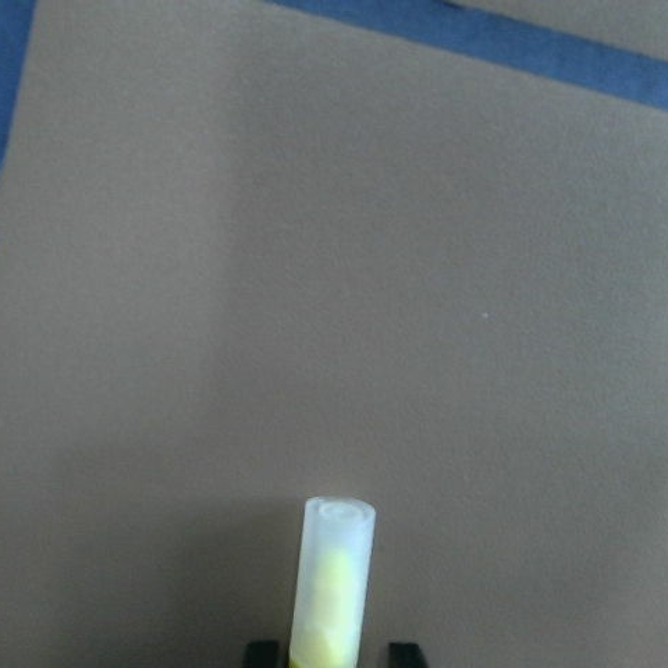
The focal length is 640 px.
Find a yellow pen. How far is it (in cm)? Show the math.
Location: (337, 586)
Opposite edges: (297, 580), (366, 588)
Apparent size = sqrt((366 - 297)^2 + (588 - 580)^2) = 69 px
Actual size: about 1.6 cm
Distance from the camera = focal length * actual size / apparent size = 640 * 1.6 / 69 = 14.8 cm
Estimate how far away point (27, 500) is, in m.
0.147
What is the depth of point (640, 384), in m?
0.152
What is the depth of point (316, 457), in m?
0.150
